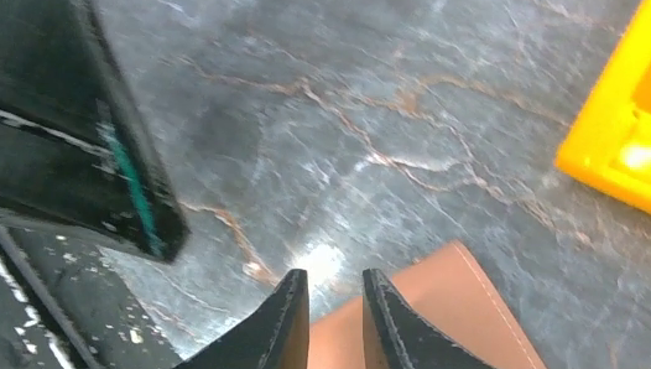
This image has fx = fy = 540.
**Question:** Is pixel column 48, row 110 nearer the camera than pixel column 641, row 13, or is it the reverse?
**Answer:** Pixel column 48, row 110.

**Question:** Does the camera see pixel column 553, row 347 at a greater distance than pixel column 261, row 190?
**Answer:** No.

**Question:** Estimate depth: pixel column 339, row 214. Roughly is fine. Spell it out.
**Answer:** Twenty-one centimetres.

**Question:** Work out how far pixel column 500, row 123 is from the camera's viewpoint. Roughly is fine. Spell it out.
**Answer:** Twenty-one centimetres.

**Question:** How much distance lies between pixel column 553, row 347 and pixel column 339, row 214, point to point? Roughly is fine. Spell it out.
**Answer:** Nine centimetres.

**Question:** What's the range from the camera to pixel column 235, row 271? Roughly is fine. Spell it out.
**Answer:** Twenty-one centimetres.

**Question:** Please give distance of pixel column 641, row 13 from pixel column 235, row 271. Roughly is fine. Spell it out.
**Answer:** Sixteen centimetres.

